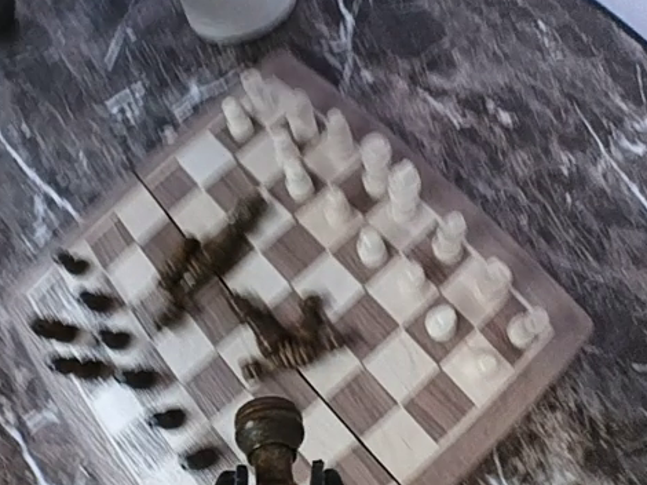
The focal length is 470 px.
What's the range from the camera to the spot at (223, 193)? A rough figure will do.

12in.

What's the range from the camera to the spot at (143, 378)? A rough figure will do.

10in.

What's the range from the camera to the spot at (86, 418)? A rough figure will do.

10in.

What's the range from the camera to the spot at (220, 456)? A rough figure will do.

10in.

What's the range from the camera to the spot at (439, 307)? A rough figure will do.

10in.

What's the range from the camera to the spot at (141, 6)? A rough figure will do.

16in.

